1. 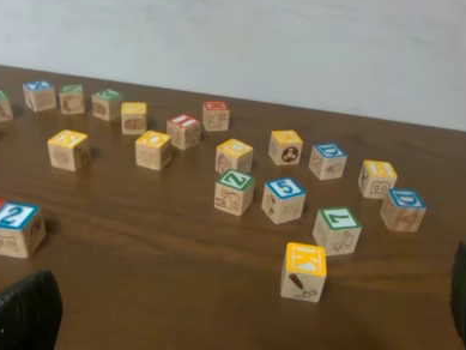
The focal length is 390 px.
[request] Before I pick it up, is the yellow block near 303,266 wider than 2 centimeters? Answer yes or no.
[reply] Yes.
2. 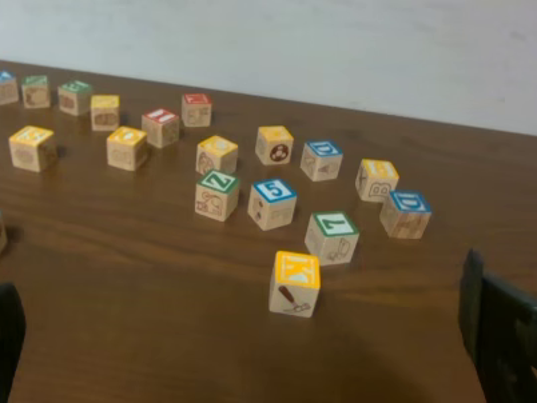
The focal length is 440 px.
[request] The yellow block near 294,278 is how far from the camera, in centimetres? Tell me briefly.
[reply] About 29.0 centimeters.
